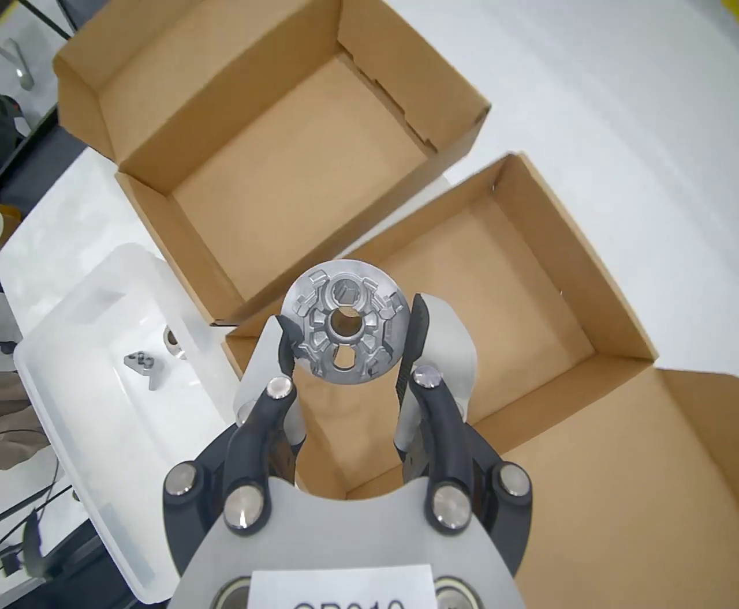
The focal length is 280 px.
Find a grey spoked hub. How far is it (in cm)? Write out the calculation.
Pixel: (370, 314)
Opposite edges: (329, 261), (367, 380)
Apparent size = sqrt((367 - 329)^2 + (380 - 261)^2) = 125 px
Actual size ≈ 5.5 cm
Depth = focal length * actual size / apparent size = 280 * 5.5 / 125 = 12.3 cm
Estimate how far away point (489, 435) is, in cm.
24.7
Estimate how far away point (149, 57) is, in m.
0.334
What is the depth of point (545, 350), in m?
0.272
